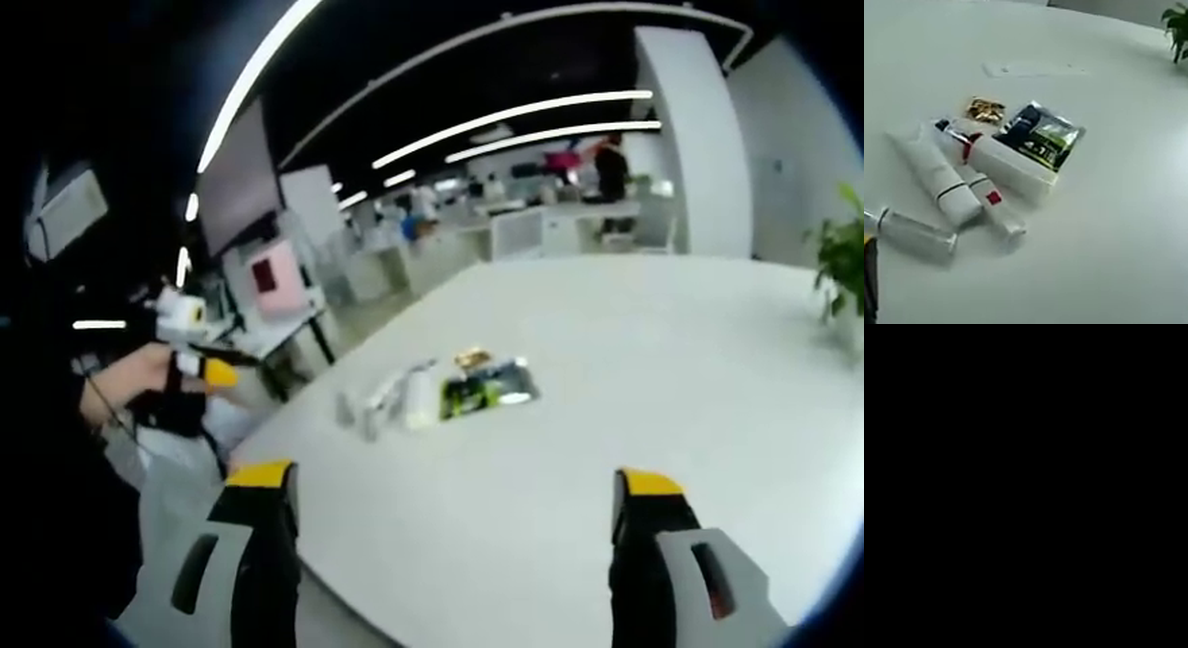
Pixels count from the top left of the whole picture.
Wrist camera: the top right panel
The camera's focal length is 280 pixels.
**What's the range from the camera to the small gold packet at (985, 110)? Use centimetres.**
That's 48.1 centimetres.

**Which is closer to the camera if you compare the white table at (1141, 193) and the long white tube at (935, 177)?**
The long white tube is the nearer one.

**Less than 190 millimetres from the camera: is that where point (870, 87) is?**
No.

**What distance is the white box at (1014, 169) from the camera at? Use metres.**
Roughly 0.359 metres.

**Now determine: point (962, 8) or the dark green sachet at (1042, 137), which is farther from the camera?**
It would be point (962, 8).

